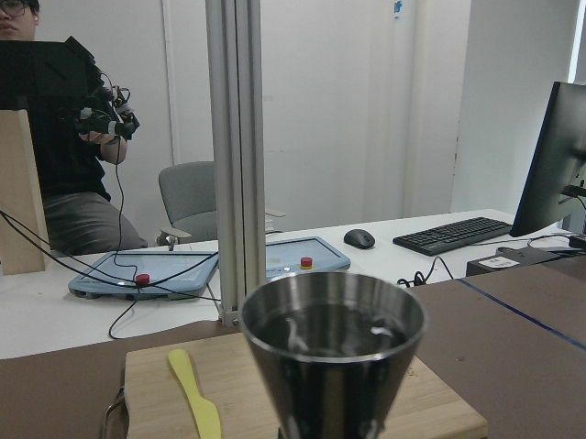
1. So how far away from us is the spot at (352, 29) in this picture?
262.0 centimetres
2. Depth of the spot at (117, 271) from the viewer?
99.4 centimetres
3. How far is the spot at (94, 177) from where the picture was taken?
149.4 centimetres
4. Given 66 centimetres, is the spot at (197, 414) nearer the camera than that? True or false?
True
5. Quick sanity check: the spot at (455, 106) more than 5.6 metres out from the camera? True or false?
False
